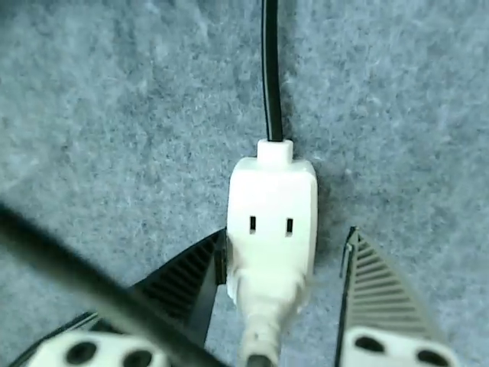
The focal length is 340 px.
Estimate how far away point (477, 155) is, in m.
0.123
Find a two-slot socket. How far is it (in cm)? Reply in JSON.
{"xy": [289, 228], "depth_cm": 11.4}
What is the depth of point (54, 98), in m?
0.116
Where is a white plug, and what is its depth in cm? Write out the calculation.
Position in the image: (272, 206)
Opposite edges: (229, 251), (314, 254)
Span in the image = √((314 − 229)² + (254 − 251)²) = 85 px
Real span ≈ 2.9 cm
Distance = focal length × real span ÷ span in the image = 340 × 2.9 ÷ 85 = 11.6 cm
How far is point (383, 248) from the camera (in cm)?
14.0
